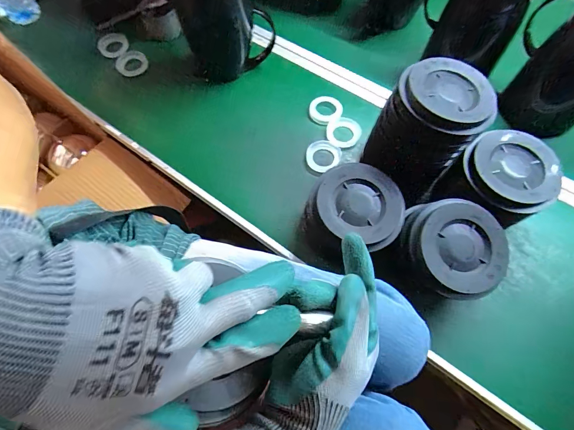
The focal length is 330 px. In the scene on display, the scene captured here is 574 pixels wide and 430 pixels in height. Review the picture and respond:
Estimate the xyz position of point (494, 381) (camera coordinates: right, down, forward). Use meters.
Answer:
(0.278, 0.224, 0.447)

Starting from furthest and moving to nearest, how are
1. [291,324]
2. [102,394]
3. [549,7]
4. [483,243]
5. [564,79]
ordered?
1. [564,79]
2. [549,7]
3. [483,243]
4. [291,324]
5. [102,394]

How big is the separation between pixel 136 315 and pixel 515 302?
0.510m

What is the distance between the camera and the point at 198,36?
687mm

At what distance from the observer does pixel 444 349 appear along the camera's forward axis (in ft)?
1.477

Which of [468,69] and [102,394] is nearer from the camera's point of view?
[102,394]

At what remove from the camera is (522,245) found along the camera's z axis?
0.492 metres

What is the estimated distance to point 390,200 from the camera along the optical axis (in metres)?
0.435

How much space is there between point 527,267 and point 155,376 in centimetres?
52.3

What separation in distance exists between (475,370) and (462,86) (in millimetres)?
376

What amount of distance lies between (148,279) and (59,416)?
0.231 feet

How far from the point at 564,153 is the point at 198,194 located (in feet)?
2.169

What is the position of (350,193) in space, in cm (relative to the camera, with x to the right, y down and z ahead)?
(8.3, -2.9, 43.5)

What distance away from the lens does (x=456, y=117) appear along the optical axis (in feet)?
1.289

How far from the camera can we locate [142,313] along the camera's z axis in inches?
5.82

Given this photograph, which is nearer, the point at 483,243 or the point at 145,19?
the point at 483,243

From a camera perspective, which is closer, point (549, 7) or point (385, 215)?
point (385, 215)

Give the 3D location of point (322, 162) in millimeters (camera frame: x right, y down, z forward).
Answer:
(61, -89, 565)

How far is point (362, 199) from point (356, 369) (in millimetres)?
241

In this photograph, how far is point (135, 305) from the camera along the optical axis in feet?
0.481

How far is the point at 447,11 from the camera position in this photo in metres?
0.574

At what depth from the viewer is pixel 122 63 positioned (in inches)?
25.74

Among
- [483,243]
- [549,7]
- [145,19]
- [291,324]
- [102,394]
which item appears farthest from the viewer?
[145,19]
